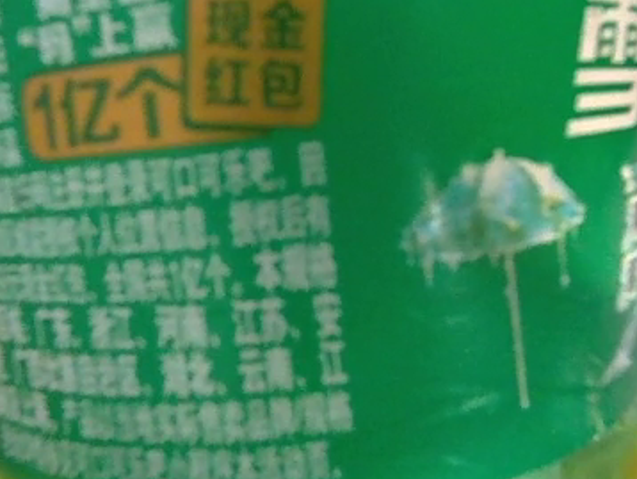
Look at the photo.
**How much is the distance from the green label located at (282, 196) to point (394, 438)? (in inches) Digits only.**
0.7

**What is the direct line distance between point (189, 237) and point (477, 198)? (in inches) Digits only.**
0.8

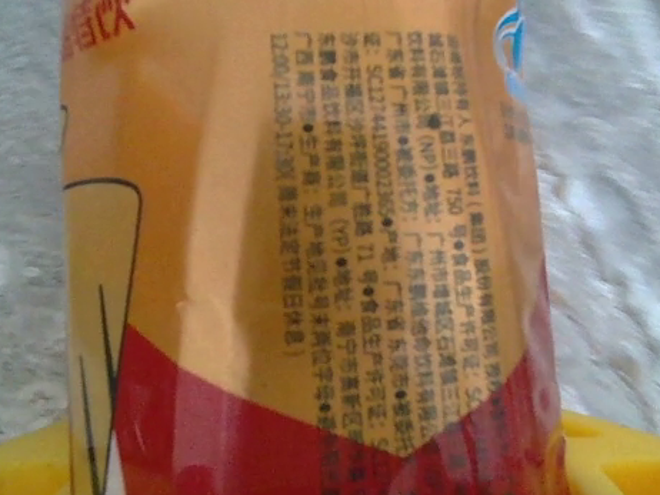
**How much is the distance from point (560, 164) to point (42, 370)? (in inches) Digits only.**
5.0

**What is the direct line distance between point (63, 447) and the orange-and-red bottle located at (307, 237)? (in inches) Digits only.**
2.0

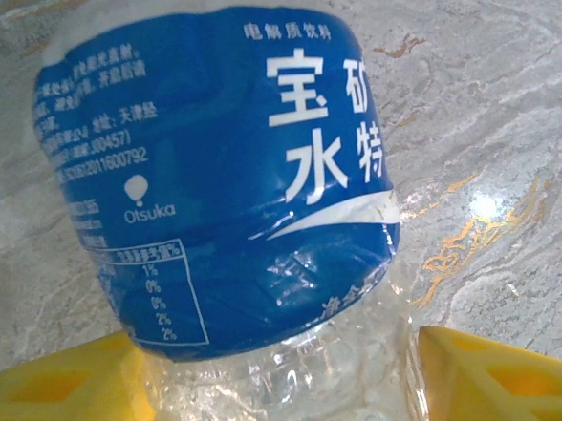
**How much is the distance from the blue label located at (221, 169) to point (509, 138)? (in inches) Digits only.**
4.2

**What is the direct line distance between point (369, 221) and point (472, 5)? (in inches) Digits only.**
3.6

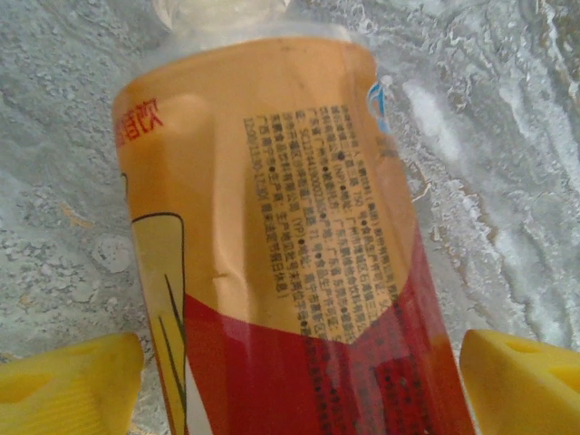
**How much is the distance from the orange-and-red plastic bottle located at (272, 181) to point (64, 178)? (in inches) Digits only.**
2.9

**What is the direct line distance between point (127, 69) and point (33, 100)? (in inches) Digits only.**
1.0

